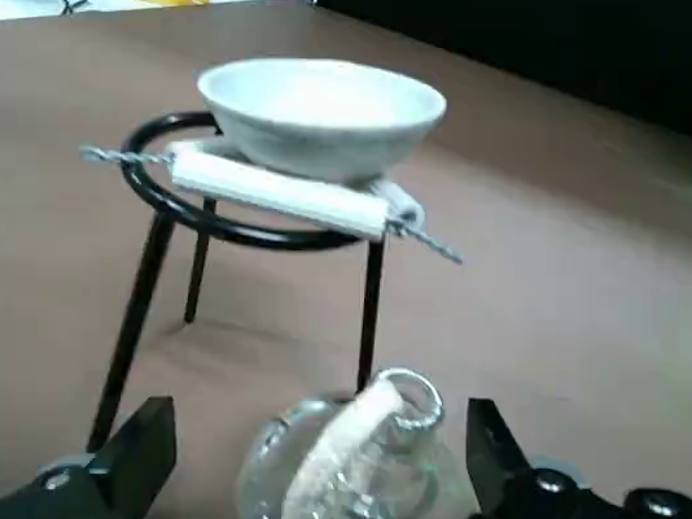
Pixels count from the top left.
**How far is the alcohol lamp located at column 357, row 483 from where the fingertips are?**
1.2 in.

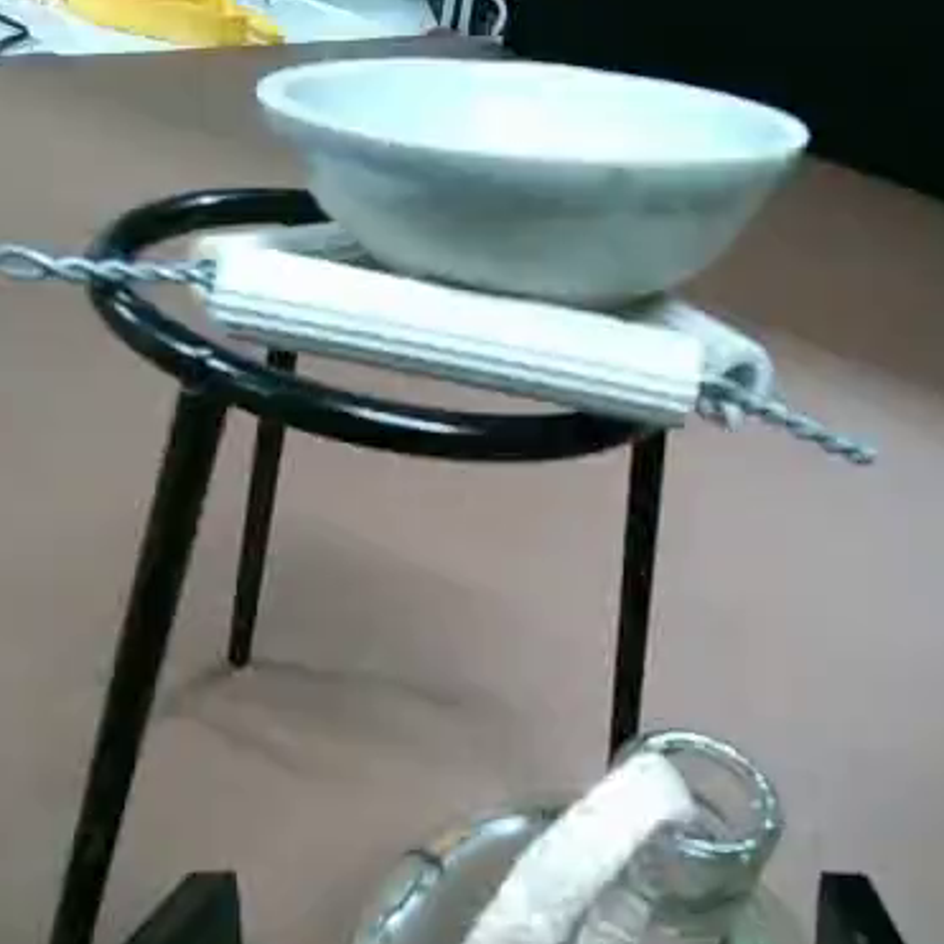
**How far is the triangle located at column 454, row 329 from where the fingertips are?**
3.6 in.

